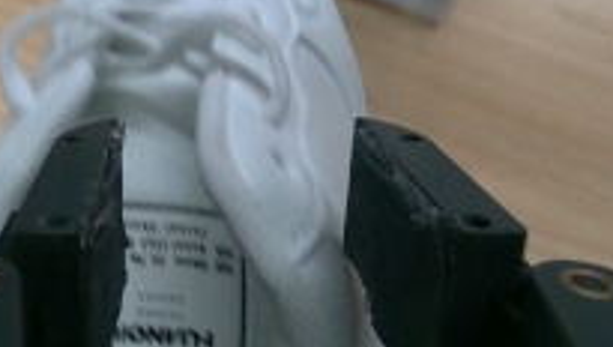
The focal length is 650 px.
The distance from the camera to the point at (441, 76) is 25.8cm.
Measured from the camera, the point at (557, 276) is 7.5cm away.
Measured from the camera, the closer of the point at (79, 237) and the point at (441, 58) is the point at (79, 237).
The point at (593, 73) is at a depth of 26.5cm.
